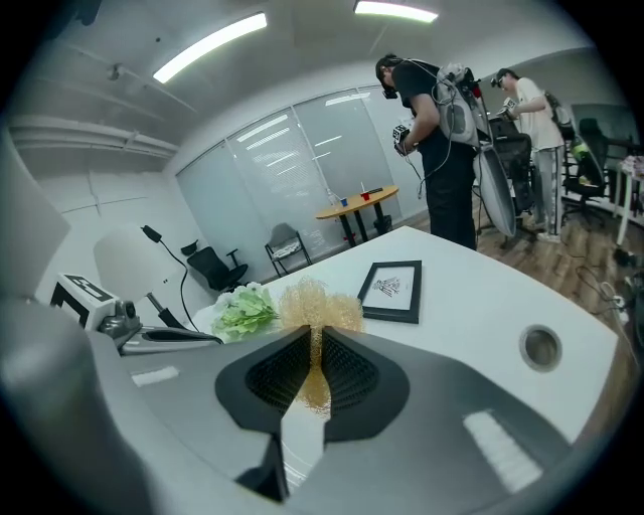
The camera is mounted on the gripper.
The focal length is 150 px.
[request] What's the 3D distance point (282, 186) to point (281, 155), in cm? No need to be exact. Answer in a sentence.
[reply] The direct distance between point (282, 186) and point (281, 155) works out to 45cm.
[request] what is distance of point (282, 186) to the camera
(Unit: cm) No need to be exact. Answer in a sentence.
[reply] Point (282, 186) has a depth from the camera of 207cm.
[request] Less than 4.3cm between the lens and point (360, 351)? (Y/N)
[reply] N
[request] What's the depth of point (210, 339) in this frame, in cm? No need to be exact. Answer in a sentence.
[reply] The camera's distance to point (210, 339) comes out to 13cm.
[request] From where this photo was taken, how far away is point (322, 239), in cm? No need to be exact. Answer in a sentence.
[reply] The camera's distance to point (322, 239) comes out to 234cm.
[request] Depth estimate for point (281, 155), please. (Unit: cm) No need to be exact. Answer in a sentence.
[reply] Point (281, 155) has a depth from the camera of 192cm.
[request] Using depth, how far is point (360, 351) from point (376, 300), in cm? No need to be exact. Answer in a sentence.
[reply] From point (360, 351) to point (376, 300) it is 20cm.
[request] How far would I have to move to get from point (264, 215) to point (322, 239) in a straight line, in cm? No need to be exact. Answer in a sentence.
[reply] In the real scene, point (264, 215) and point (322, 239) are separated by 96cm, point to point.
